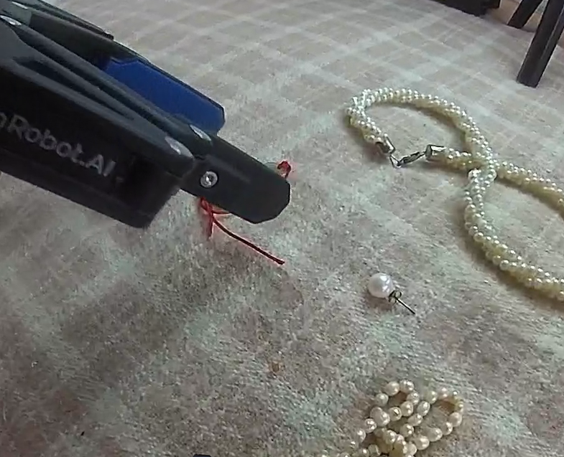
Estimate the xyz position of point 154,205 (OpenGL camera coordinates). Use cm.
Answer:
(-2.7, 0.6, -9.3)

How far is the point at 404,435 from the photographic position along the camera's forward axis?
0.373ft

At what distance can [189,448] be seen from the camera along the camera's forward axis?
0.113 meters

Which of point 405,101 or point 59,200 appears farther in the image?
point 405,101

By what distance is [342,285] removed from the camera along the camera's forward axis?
0.491ft

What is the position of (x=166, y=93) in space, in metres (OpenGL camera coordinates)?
(-0.046, 0.057, -0.170)

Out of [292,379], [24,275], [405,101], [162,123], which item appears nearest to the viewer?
[162,123]

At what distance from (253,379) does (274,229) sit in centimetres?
6.0

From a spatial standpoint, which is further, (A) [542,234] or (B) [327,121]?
(B) [327,121]

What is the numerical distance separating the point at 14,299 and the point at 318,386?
0.125m

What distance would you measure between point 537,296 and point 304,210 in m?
0.095

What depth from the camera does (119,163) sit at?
0.085 metres

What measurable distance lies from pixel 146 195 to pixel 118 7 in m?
0.383

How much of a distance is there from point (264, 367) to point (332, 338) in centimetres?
2.4

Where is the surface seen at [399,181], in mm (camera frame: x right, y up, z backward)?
(50, 22, -187)

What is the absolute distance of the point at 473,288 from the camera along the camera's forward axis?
148 millimetres

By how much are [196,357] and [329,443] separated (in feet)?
0.163

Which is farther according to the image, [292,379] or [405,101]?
[405,101]

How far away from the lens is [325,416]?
11.9cm

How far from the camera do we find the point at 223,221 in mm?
172

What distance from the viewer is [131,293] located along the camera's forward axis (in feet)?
0.497

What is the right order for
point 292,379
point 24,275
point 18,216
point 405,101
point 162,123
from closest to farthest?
point 162,123 < point 292,379 < point 24,275 < point 18,216 < point 405,101

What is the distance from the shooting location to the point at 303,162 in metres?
0.195
